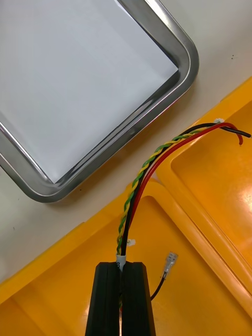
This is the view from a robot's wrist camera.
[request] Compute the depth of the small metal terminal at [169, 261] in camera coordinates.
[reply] Approx. 28.1 cm.
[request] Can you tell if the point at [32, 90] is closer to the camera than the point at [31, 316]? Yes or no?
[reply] Yes.
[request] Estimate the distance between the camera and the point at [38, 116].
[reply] Approx. 26.8 cm.
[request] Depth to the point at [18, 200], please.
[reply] Approx. 29.2 cm.
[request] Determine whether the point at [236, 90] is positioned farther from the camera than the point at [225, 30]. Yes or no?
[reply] No.
